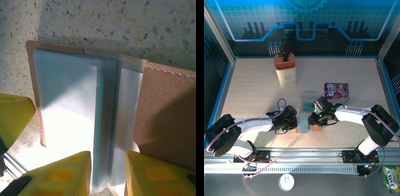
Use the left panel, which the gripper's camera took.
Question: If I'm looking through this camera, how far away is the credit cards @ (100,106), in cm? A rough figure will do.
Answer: 8

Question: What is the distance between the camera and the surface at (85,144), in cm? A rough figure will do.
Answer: 10

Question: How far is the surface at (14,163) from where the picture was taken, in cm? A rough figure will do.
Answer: 27

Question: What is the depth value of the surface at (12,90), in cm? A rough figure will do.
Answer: 18

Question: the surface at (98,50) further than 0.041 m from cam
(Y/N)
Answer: Y

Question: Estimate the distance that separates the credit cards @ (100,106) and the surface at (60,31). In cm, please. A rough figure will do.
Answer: 6

